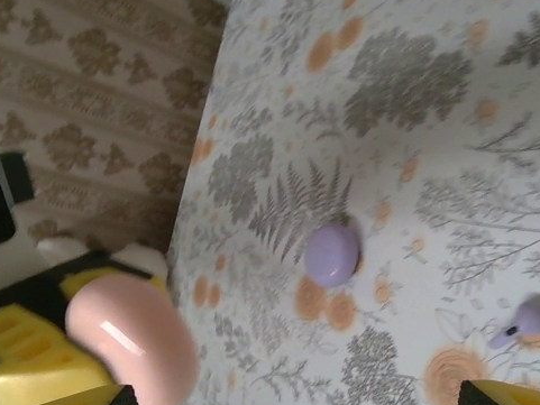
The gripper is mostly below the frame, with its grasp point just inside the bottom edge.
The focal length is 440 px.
[request] How far apart sideways are the gripper tips and the case near [136, 346], and in what direction?
(1) 4.7 centimeters left
(2) 4.7 centimeters right
[reply] (1)
[request] Suppose you drive the end effector forward by 2 centimeters. Would you still come up short of the case near [136, 346]?
(1) Yes
(2) No
[reply] (1)
